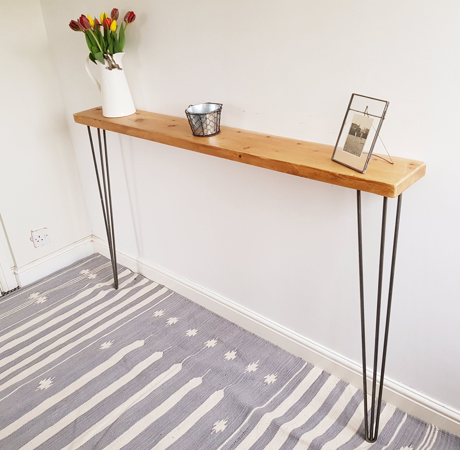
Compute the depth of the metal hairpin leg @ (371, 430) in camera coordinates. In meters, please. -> 2.12 meters
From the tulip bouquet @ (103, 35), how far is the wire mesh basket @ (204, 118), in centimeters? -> 58 centimeters
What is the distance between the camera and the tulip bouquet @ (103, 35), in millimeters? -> 2420 millimeters
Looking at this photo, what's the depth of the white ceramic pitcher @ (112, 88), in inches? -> 96 inches
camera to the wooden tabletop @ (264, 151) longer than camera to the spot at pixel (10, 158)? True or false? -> false
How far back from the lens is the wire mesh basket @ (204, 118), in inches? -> 85 inches
